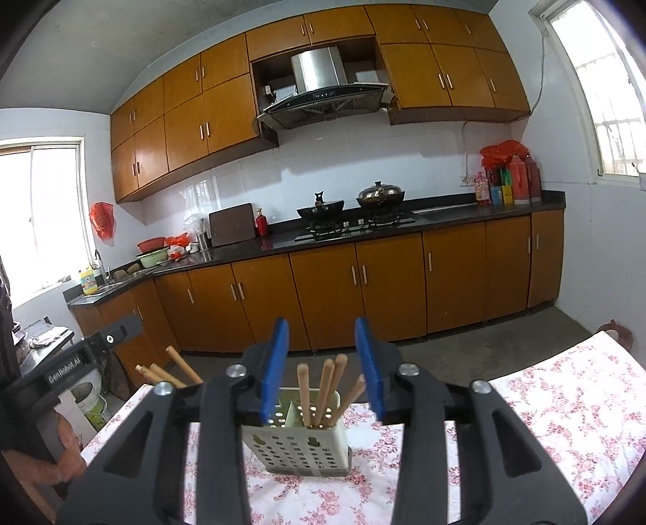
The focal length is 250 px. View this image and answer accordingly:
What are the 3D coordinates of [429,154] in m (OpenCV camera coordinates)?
(0.831, -0.845, 1.653)

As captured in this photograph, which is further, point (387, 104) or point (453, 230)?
point (387, 104)

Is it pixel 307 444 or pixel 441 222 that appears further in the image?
pixel 441 222

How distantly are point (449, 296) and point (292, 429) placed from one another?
4.562ft

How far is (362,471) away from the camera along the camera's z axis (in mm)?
259

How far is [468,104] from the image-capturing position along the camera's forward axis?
3.906 ft

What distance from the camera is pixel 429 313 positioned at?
1405mm

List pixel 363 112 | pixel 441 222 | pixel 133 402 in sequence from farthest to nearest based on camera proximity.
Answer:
1. pixel 363 112
2. pixel 441 222
3. pixel 133 402

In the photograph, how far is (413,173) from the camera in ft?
5.624

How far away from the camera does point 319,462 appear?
25.2 centimetres

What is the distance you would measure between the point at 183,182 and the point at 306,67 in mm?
1491

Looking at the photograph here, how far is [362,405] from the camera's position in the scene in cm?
39.2

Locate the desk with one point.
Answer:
(565, 403)

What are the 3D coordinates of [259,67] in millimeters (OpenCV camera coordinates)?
(-463, -1458, 1377)

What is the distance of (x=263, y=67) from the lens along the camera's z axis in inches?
54.78

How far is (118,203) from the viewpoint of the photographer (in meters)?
1.767

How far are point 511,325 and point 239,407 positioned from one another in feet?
6.117

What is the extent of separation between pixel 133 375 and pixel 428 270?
2042 millimetres
